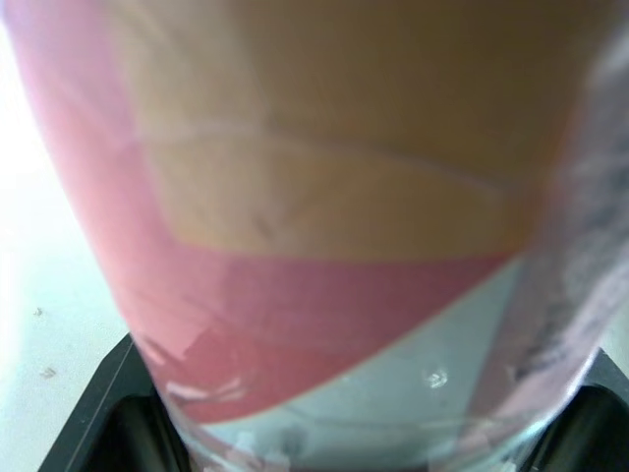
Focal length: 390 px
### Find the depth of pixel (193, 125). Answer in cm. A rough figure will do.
About 12 centimetres.

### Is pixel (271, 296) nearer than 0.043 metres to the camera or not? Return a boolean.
False

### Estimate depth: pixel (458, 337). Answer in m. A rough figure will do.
About 0.09 metres.

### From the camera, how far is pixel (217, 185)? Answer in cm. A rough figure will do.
About 11 centimetres.

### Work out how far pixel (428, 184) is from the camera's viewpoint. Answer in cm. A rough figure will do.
About 11 centimetres.

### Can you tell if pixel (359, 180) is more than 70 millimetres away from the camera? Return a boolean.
True

